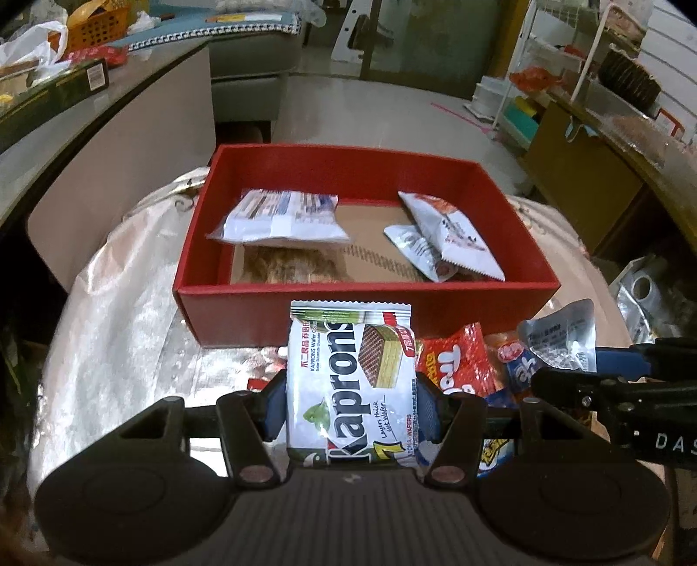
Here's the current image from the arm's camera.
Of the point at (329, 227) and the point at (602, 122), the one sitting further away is the point at (602, 122).
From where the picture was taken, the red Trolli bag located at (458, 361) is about 22.5 cm away.
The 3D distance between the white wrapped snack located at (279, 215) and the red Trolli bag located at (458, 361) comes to 17.1 cm.
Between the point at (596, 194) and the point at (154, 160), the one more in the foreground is the point at (154, 160).
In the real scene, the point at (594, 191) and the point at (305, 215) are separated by 73.5 cm, point to point.
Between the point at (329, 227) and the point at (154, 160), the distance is 34.9 cm.
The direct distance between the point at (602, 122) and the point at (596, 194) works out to 18.3 cm.
